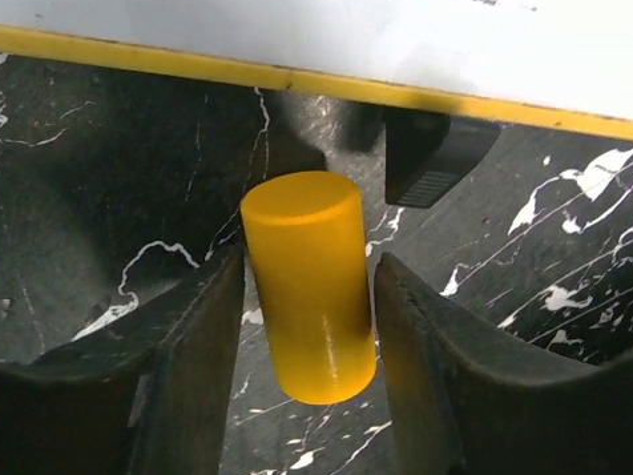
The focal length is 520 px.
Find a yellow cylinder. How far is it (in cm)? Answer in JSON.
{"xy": [302, 218], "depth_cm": 11.8}
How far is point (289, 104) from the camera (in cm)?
13.7
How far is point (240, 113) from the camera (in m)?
0.135
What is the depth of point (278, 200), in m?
0.126
